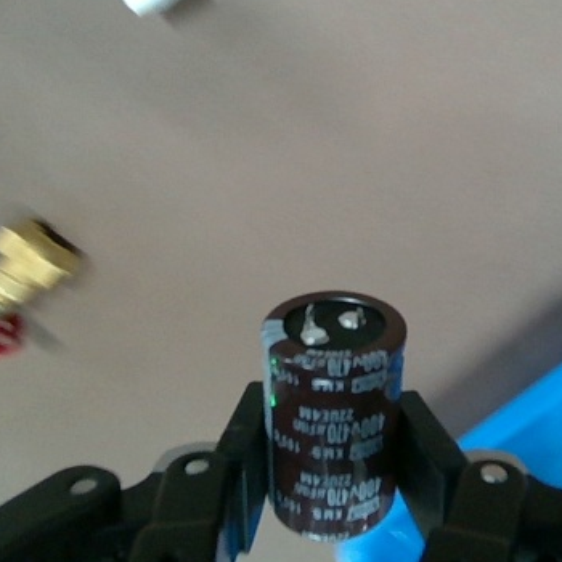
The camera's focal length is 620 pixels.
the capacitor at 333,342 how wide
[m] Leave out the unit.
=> 0.027
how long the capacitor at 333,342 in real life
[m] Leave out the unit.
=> 0.051
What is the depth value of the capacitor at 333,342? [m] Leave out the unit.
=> 0.123
